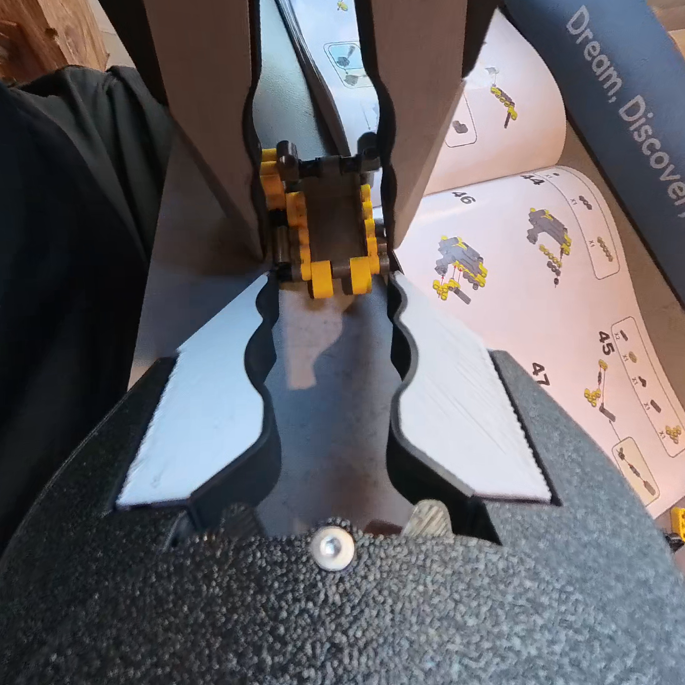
(1) Compute the depth of the surface at (522, 70) in camera coordinates. [cm]
Solution: 18.5 cm.
(2) Guess how far the surface at (190, 332) is from the lens. [cm]
Solution: 14.1 cm.
(3) What is the distance between the camera and the surface at (345, 483) in cm?
Solution: 14.7 cm.
(4) Looking at this photo, what's the depth of the surface at (626, 451) in cm?
Solution: 18.4 cm.
(5) is the surface at (466, 493) closer than 3 cm to the camera
Solution: No.
